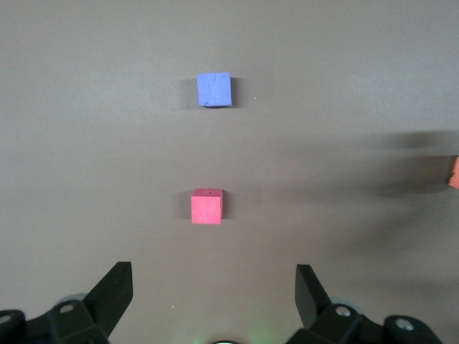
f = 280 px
For my lab report, what is the width of the pinkish-red cube at column 206, row 206 (cm)? Digits only.
6.4
Guess how far the purple cube at column 215, row 90 is from the lens. [cm] Digits only.
51.5
